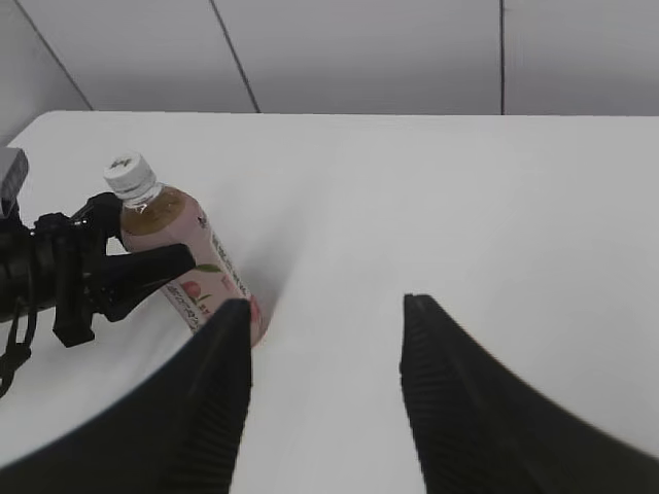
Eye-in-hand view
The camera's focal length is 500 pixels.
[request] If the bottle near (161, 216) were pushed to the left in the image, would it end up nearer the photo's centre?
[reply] No
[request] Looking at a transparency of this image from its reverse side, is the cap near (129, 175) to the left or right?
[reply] Right
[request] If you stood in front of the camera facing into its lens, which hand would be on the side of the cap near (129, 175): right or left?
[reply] Right
